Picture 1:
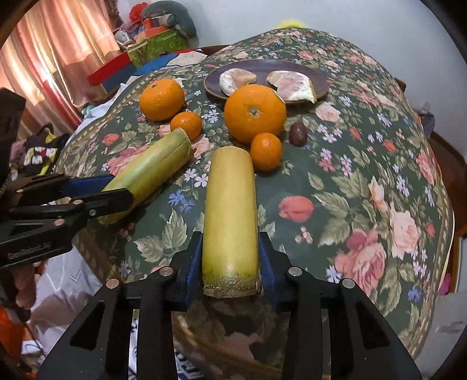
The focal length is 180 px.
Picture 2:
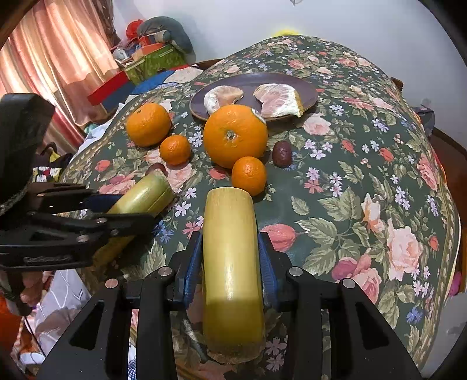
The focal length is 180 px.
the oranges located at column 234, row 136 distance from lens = 15.0 cm.
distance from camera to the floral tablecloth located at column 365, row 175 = 14.2 cm.
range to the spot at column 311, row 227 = 12.6 cm.
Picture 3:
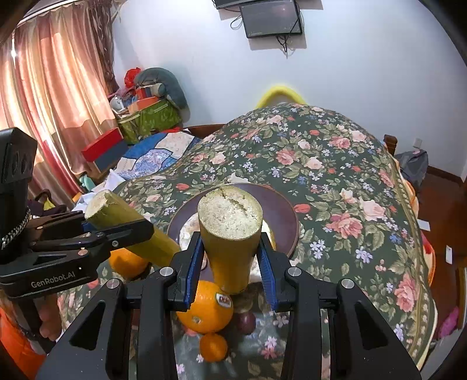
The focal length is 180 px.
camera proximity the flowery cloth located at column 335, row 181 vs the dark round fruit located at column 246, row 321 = The dark round fruit.
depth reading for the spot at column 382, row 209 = 23.3 cm.
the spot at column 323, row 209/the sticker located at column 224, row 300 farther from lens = The spot at column 323, row 209.
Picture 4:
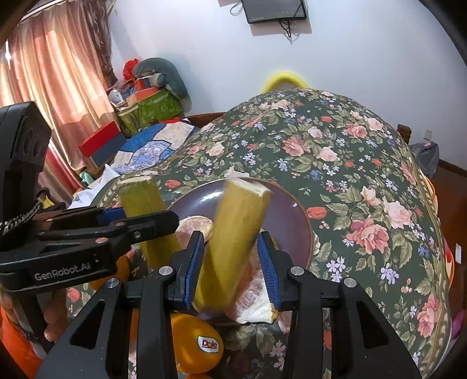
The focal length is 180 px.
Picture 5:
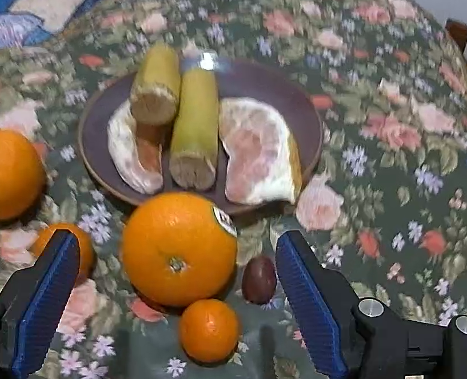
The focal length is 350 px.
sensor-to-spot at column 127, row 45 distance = 41.1 cm.
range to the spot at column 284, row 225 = 23.1 cm.
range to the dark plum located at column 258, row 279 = 19.6 cm.
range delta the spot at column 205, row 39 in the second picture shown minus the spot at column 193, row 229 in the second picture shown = 102.6 cm.
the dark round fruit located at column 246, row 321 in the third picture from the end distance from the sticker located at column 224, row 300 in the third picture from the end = 3.8 cm.
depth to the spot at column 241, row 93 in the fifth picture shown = 31.0 cm.
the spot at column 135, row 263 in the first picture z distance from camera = 12.2 cm.
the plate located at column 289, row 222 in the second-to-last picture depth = 19.8 cm.
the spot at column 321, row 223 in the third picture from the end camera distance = 24.5 cm.
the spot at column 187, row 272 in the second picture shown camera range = 7.8 cm.
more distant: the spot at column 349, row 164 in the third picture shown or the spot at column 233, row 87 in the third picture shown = The spot at column 233, row 87 in the third picture shown.
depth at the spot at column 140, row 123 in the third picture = 135.9 cm.
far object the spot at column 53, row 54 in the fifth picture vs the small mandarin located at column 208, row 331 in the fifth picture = The spot at column 53, row 54 in the fifth picture.
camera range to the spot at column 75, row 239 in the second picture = 7.2 cm.
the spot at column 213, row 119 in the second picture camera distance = 15.7 cm.
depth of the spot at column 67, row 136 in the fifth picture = 26.6 cm.
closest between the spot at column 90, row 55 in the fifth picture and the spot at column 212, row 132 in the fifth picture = The spot at column 212, row 132 in the fifth picture.
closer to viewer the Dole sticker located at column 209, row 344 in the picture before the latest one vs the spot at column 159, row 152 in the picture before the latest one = The Dole sticker located at column 209, row 344 in the picture before the latest one.
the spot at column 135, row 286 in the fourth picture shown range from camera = 6.8 cm.
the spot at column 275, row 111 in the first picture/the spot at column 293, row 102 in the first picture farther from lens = The spot at column 293, row 102 in the first picture.
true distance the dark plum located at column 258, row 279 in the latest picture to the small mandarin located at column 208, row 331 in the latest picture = 4.6 cm.
